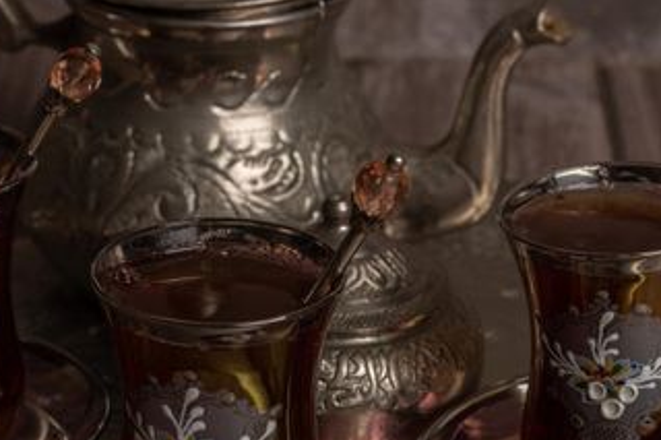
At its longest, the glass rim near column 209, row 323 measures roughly 0.061 m.
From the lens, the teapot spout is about 0.933 m away.
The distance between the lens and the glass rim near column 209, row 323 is 0.737 m.
